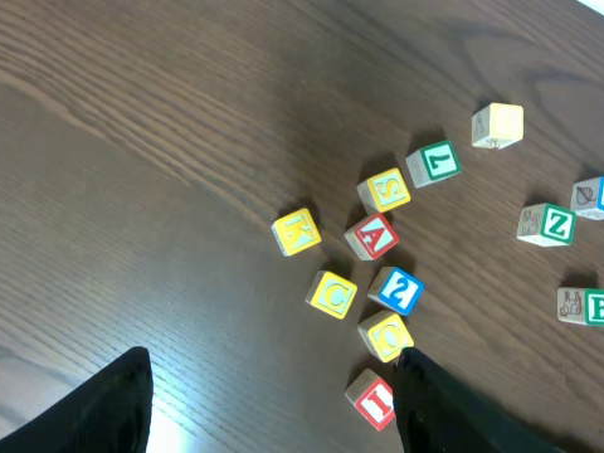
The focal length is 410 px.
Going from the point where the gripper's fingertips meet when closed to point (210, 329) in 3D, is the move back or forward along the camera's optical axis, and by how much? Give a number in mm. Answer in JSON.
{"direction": "forward", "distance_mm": 246}

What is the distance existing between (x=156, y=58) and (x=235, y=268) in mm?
201

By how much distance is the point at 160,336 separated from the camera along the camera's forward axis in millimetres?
333

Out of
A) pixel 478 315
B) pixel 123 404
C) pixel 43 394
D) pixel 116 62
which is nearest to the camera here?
pixel 123 404

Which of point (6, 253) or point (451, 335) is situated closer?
point (6, 253)

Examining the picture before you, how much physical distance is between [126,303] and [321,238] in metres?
0.175

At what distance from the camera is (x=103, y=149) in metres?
0.341

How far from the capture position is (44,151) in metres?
0.333

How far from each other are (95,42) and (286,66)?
0.566 feet

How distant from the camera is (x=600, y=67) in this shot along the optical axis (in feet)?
1.393

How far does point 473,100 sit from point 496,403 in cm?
27.8

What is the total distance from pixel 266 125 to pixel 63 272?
0.705 feet

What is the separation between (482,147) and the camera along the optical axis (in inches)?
15.59

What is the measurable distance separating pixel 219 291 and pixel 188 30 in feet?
0.776

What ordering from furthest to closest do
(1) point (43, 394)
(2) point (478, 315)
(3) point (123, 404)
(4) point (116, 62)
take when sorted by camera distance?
(2) point (478, 315) → (4) point (116, 62) → (1) point (43, 394) → (3) point (123, 404)

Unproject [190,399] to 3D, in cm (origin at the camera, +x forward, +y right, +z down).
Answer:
(33.2, -9.3, 14.4)

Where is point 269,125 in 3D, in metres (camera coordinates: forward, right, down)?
(0.366, -0.030, -0.091)

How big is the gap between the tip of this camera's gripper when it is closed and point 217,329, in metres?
0.260

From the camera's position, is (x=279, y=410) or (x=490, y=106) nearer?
(x=279, y=410)

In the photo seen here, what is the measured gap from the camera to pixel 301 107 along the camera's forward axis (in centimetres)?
37.2

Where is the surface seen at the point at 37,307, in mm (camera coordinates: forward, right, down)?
(320, -219, 67)

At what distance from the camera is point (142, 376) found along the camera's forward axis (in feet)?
0.285

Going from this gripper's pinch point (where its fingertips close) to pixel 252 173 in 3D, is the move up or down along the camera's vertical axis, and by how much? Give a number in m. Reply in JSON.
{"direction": "up", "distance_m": 0.081}

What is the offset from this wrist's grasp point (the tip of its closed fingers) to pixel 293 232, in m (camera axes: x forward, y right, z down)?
(0.235, 0.001, -0.029)

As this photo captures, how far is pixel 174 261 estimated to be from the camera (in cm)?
34.1

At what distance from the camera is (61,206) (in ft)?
1.084

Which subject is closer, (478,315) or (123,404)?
(123,404)
